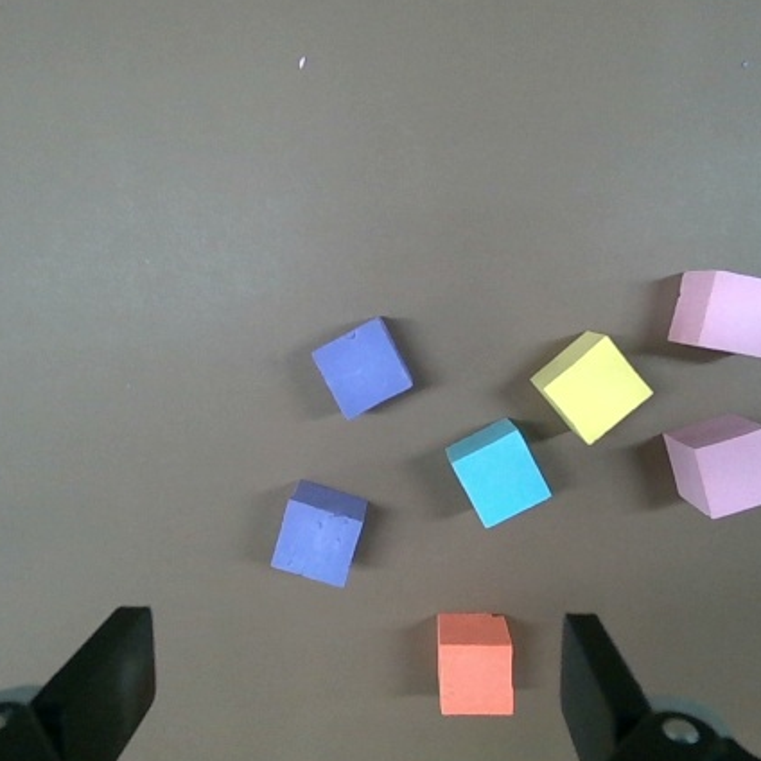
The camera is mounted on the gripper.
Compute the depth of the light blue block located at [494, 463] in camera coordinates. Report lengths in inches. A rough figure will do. 22 inches
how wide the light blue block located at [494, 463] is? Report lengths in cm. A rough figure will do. 6 centimetres
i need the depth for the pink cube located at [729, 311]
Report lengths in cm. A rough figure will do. 53 centimetres
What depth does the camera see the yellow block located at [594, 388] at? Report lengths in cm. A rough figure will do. 54 centimetres
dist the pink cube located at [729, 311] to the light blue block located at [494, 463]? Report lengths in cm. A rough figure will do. 22 centimetres
